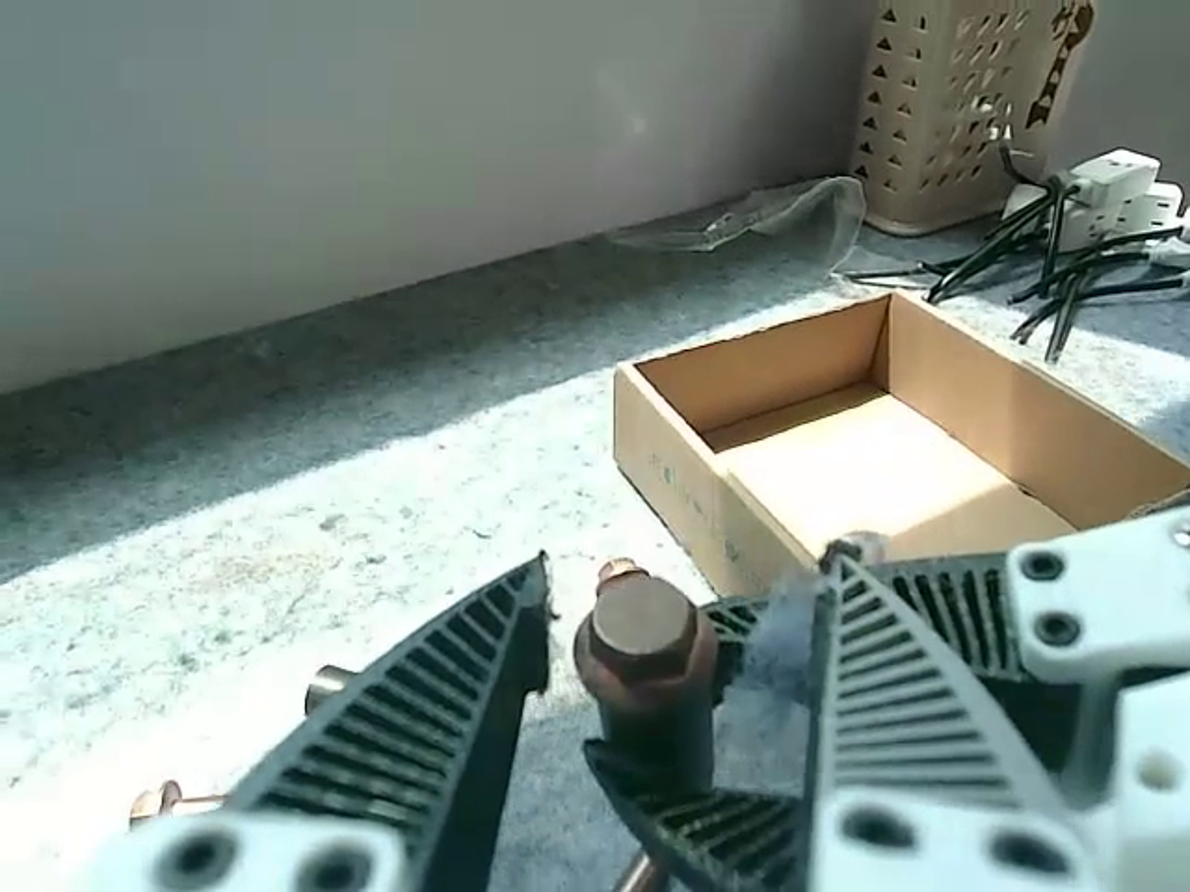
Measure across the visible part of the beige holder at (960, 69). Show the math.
True span ≈ 13.8 cm
Opposite edges: (859, 118), (1057, 118)
Apparent span = 1057 − 859 = 198 px
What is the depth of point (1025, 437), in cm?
34.7
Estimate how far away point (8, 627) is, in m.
0.300
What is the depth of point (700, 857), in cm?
11.2
